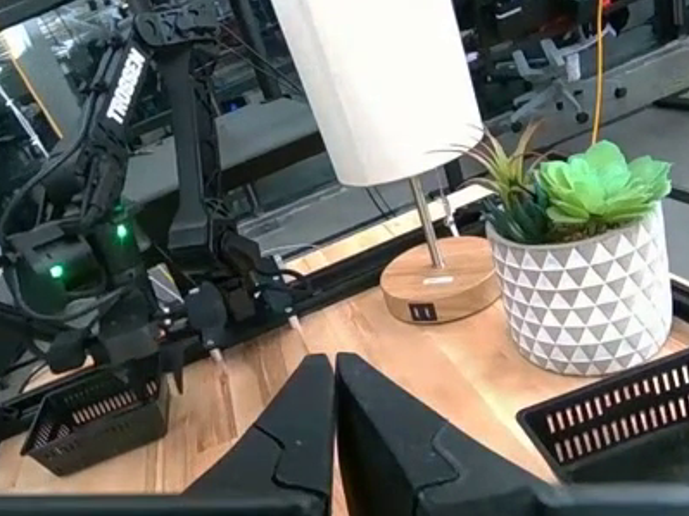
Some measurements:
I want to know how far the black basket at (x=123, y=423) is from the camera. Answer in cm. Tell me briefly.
The black basket at (x=123, y=423) sits 59.4 cm from the camera.
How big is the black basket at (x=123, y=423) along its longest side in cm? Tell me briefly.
Taking its longest dimension, the black basket at (x=123, y=423) measures about 16.5 cm.
